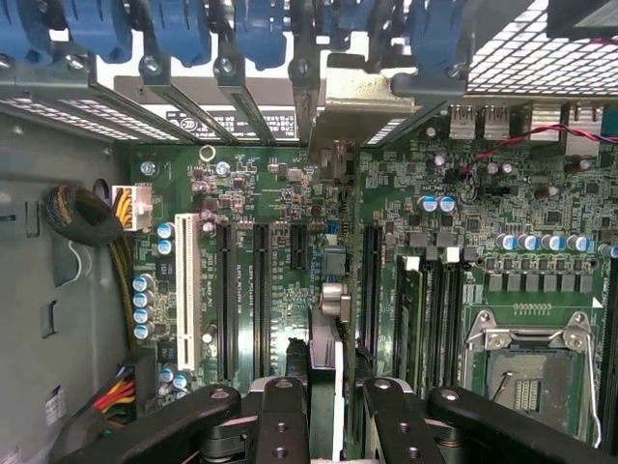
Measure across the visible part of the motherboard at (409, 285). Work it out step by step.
Actual size ≈ 27.2 cm
Endpoints: (137, 273), (608, 294)
Size in the image = √((608 - 137)² + (294 - 273)²) = 471 px
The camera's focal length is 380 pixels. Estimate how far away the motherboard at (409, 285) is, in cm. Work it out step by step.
Distance from the camera = focal length · actual size / size in the image = 380 · 27.2 / 471 = 21.9 cm
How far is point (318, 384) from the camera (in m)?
0.122
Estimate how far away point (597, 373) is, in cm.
22.3
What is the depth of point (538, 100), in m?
0.176
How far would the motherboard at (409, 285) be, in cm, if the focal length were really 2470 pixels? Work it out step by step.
Distance from the camera = focal length · actual size / size in the image = 2470 · 27.2 / 471 = 142.6 cm
